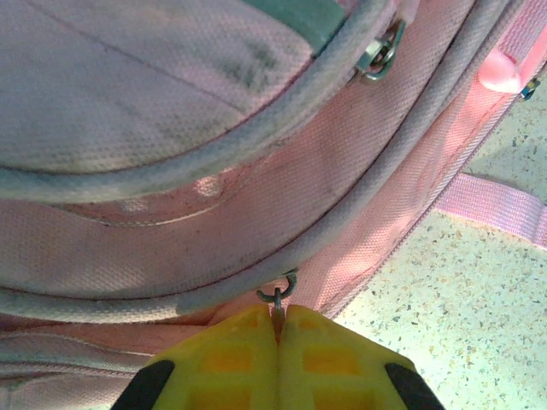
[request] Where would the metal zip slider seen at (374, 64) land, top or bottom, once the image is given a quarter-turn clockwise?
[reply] Bottom.
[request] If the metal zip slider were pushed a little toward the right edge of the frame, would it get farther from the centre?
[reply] Yes.
